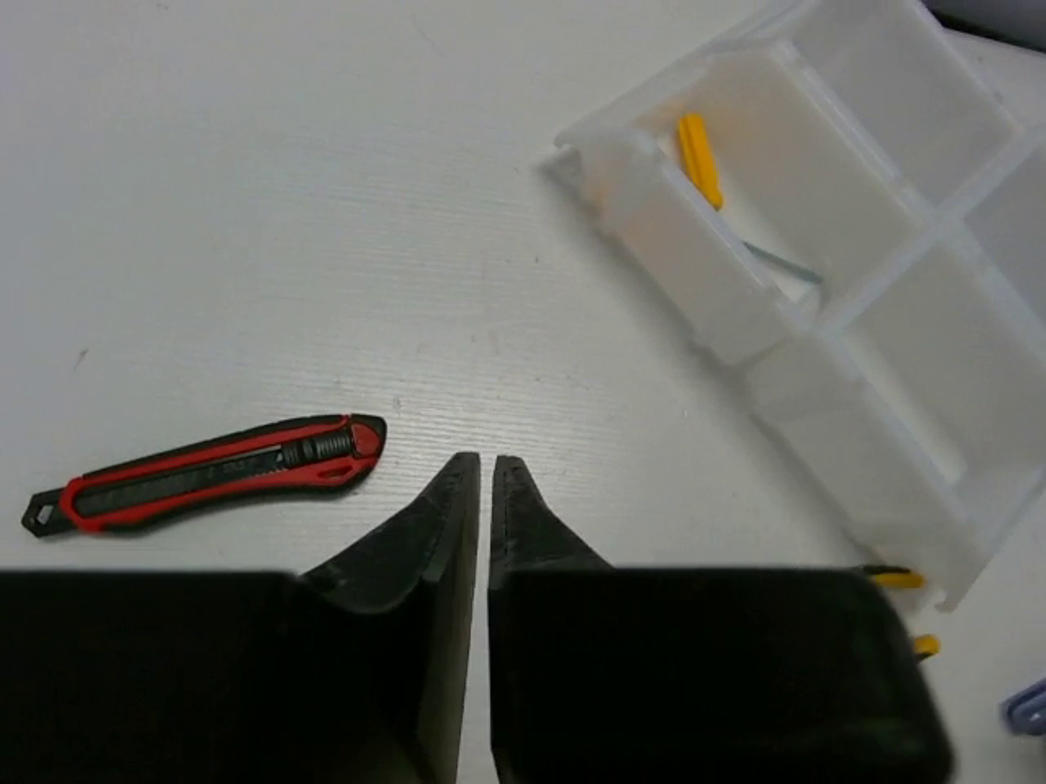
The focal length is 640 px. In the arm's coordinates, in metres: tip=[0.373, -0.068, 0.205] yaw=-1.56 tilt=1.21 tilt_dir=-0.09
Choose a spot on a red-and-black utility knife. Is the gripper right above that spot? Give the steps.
Red-and-black utility knife: pixel (311, 453)
Spot straight below the gripper: (402, 543)
Error right in the image ≈ -0.048 m
Error up in the image ≈ 0.040 m
Image right, in the arm's axes = (cos(yaw), sin(yaw)) = (cos(-1.56), sin(-1.56)) = (0.011, -1.000)
Image up, in the arm's axes = (-sin(yaw), cos(yaw)) = (1.000, 0.011)
Move = error right * image right + error up * image up = -0.048 * (0.011, -1.000) + 0.040 * (1.000, 0.011) = (0.039, 0.048) m
Target = tip + move = (0.373, -0.068) + (0.039, 0.048) = (0.412, -0.020) m
Distance to move = sqrt(0.039^2 + 0.048^2) = 0.062 m
Lined up (within 0.02 m)? 0.062 >= 0.02, so no
